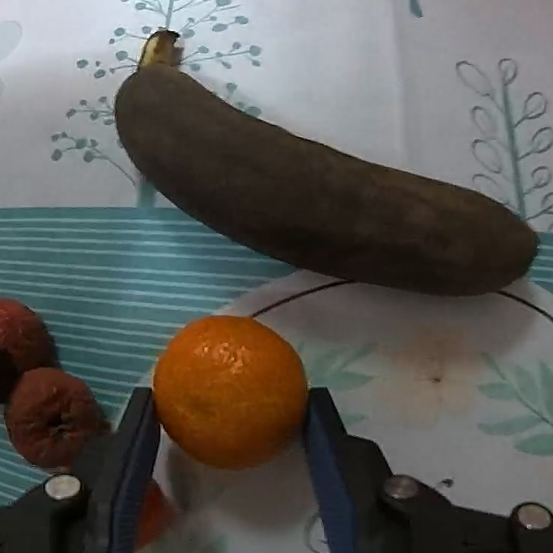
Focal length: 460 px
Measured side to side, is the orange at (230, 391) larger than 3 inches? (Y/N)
N
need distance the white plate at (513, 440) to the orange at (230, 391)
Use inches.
roughly 3.5 inches
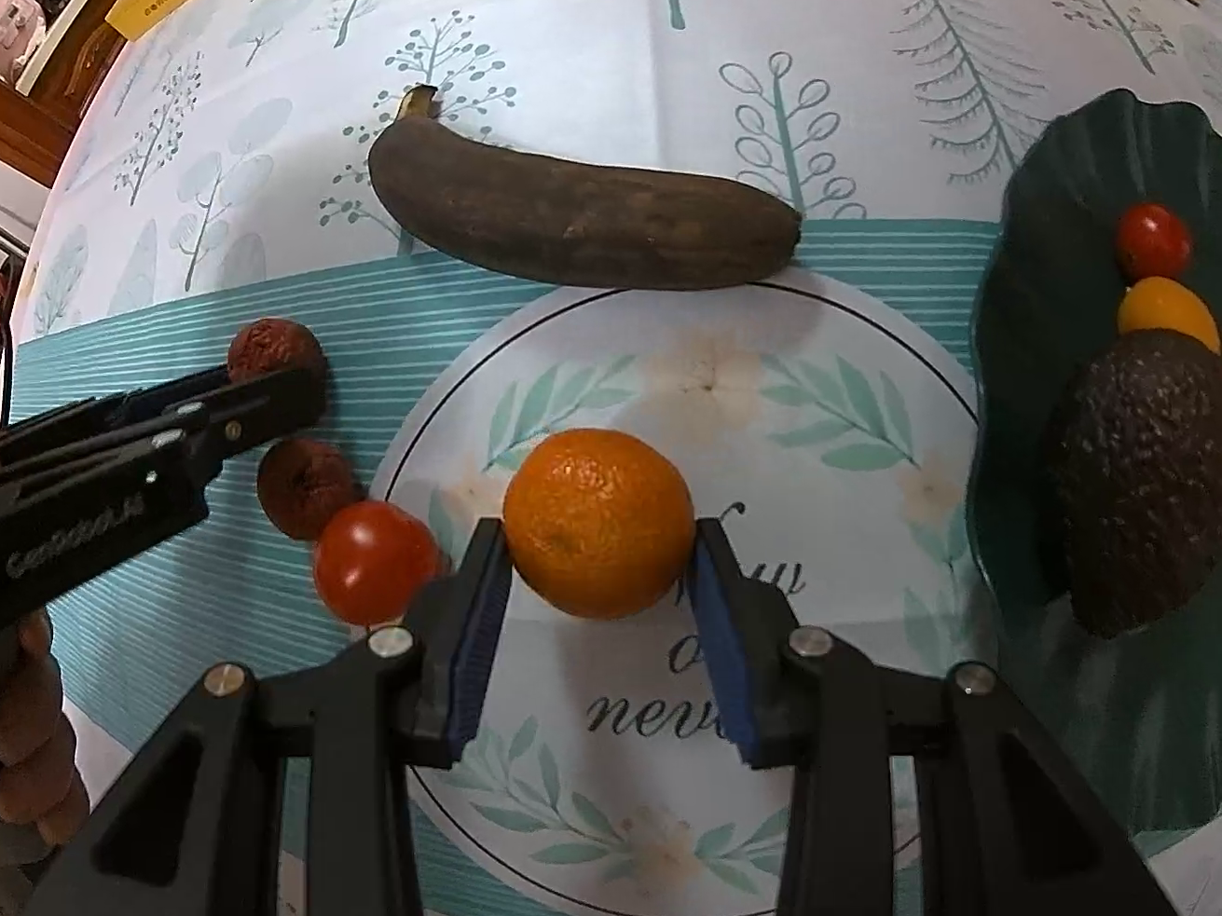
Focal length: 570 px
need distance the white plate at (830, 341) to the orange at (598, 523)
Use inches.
roughly 3.2 inches
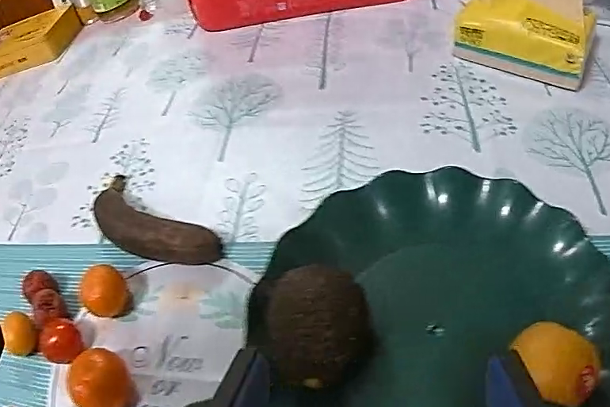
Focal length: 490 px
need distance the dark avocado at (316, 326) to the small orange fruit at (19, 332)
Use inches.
roughly 9.6 inches
